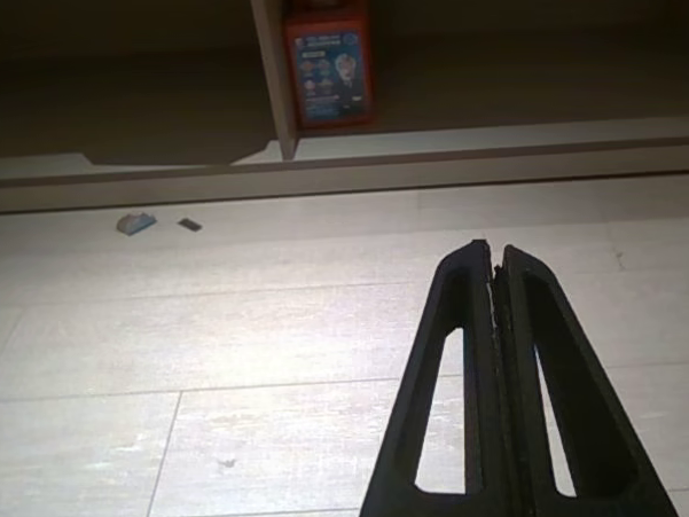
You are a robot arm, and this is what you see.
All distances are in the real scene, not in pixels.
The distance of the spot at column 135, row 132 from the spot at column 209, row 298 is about 0.44 m.
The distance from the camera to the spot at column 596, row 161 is 1.27 m.
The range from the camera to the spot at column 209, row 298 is 1.17 m.
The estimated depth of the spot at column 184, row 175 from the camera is 1.34 m.
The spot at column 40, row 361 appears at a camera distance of 1.10 m.
